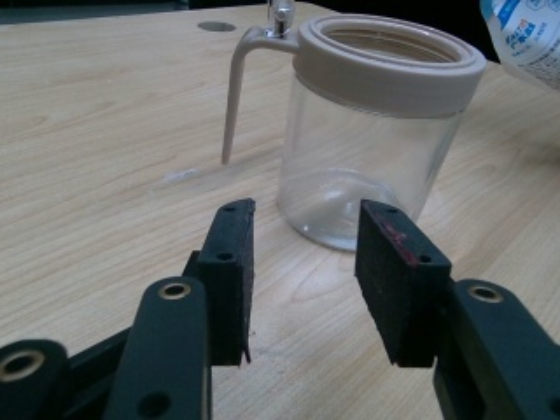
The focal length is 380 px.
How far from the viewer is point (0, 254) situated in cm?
16.6

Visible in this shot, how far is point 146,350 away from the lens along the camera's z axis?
0.180ft

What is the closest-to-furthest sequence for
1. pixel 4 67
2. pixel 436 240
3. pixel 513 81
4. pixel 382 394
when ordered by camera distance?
pixel 382 394
pixel 436 240
pixel 4 67
pixel 513 81

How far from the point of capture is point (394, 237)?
83mm

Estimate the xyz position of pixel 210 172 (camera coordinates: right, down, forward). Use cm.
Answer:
(-4.3, -2.3, 23.4)

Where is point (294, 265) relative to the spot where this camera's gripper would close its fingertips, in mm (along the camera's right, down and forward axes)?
(0, 19, 69)

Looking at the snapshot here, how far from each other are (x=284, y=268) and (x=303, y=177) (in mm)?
44

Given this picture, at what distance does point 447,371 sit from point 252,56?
398 mm

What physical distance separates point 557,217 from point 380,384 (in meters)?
0.177

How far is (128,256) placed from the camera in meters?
0.174

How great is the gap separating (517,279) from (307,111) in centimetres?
13.5

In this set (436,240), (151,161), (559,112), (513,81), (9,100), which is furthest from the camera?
(513,81)

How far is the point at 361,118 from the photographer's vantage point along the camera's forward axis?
0.491 ft

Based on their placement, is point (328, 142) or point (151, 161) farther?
point (151, 161)

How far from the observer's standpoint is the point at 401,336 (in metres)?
0.076

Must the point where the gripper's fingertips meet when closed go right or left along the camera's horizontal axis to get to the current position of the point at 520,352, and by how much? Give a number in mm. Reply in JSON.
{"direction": "right", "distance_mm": 28}

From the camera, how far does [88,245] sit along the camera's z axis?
176 mm

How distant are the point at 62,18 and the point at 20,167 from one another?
1506 mm

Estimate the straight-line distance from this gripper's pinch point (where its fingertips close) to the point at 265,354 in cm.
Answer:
5.8

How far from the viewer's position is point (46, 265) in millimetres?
164

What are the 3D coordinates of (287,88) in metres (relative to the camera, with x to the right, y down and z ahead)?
(0.007, -0.113, 0.352)

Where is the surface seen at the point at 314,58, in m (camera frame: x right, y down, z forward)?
(0.013, -0.059, 0.148)

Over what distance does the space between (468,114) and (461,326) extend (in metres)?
0.340

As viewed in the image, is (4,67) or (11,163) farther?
(4,67)

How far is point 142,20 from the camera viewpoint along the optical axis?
1.545 feet

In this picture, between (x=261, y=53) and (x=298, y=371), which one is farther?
(x=261, y=53)

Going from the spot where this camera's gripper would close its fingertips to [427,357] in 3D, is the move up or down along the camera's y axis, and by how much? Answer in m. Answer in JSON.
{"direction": "down", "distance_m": 0.022}
